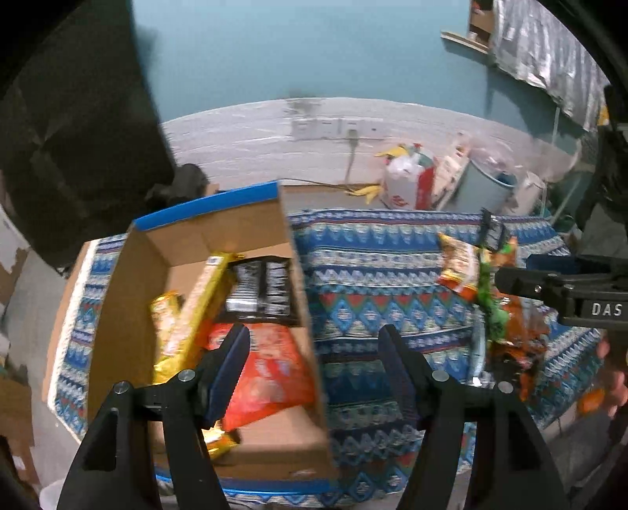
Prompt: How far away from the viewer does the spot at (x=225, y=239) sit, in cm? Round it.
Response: 34 centimeters

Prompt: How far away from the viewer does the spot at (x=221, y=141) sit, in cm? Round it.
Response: 79 centimeters

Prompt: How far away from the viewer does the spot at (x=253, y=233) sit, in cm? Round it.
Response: 33 centimeters

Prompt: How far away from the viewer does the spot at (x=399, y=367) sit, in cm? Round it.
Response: 8 centimeters

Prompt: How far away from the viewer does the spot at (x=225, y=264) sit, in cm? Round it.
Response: 31 centimeters

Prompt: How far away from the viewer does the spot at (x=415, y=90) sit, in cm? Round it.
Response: 62 centimeters

